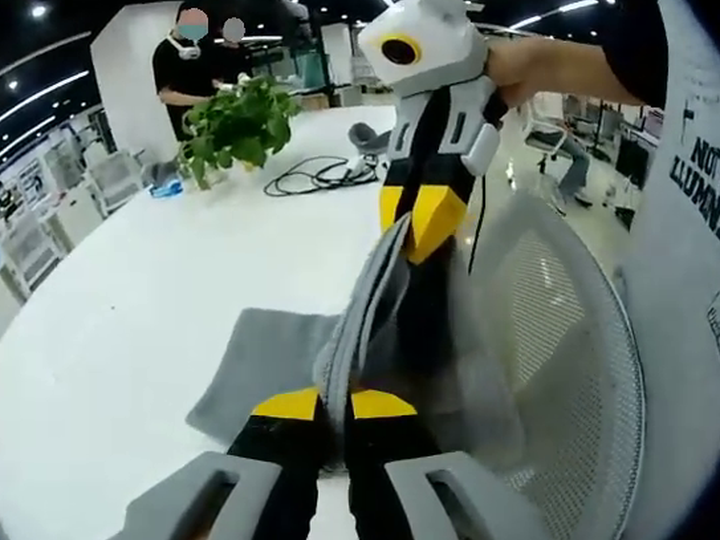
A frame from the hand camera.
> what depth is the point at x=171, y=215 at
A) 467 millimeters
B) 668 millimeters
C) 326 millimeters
B)
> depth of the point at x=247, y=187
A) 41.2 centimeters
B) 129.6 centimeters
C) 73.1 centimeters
C)
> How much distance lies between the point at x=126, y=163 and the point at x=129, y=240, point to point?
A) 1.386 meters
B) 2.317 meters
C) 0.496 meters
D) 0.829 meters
B)
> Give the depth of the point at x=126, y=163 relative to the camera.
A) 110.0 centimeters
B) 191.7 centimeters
B)
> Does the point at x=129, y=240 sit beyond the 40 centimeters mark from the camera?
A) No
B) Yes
B)
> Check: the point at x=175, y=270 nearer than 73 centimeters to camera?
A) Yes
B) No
A)
